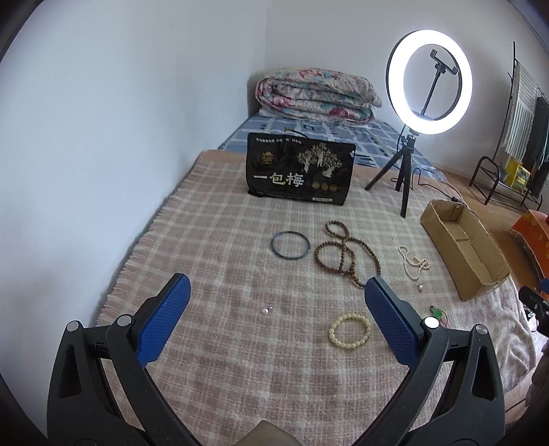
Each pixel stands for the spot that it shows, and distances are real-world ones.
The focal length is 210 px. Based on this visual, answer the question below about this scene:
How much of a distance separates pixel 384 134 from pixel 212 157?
106.2 cm

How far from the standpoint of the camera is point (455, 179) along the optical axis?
1.479m

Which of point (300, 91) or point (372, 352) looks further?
point (300, 91)

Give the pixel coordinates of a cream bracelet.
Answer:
[350,331]

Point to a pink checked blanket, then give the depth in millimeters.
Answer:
(220, 240), 377 millimeters

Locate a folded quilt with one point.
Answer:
[317,94]

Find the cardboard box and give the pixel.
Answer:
[463,247]

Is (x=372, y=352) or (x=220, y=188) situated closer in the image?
(x=372, y=352)

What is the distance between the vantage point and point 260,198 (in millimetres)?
487

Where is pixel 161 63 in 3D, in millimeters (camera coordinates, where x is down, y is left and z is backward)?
(-328, 244, -314)

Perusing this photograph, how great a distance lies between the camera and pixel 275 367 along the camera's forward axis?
219mm

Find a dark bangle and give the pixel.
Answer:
(290, 244)

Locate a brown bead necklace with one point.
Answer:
(343,252)

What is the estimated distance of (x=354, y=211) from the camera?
1.539 feet

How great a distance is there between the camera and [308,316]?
0.277m

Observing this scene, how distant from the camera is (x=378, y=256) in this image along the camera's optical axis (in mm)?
364

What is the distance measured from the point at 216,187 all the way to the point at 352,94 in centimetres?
96.9

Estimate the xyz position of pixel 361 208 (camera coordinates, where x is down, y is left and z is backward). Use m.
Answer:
(-0.019, -0.208, -0.480)

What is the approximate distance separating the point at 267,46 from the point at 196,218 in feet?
4.919

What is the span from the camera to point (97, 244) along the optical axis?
258 millimetres

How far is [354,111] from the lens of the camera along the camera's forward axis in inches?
42.71

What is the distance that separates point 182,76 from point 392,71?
1.571 ft

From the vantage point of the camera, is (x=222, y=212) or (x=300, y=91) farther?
(x=300, y=91)
